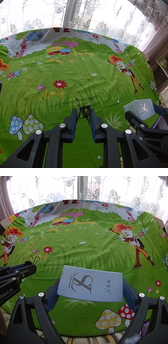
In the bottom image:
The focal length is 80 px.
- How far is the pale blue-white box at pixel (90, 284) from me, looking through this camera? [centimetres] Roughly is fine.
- ~9cm
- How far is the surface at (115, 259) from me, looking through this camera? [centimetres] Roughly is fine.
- ~23cm
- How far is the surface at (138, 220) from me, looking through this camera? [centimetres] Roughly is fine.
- ~33cm
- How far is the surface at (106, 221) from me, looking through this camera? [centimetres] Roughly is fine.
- ~36cm
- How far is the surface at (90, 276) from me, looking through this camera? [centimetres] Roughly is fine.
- ~10cm
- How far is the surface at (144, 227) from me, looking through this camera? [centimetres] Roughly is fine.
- ~30cm
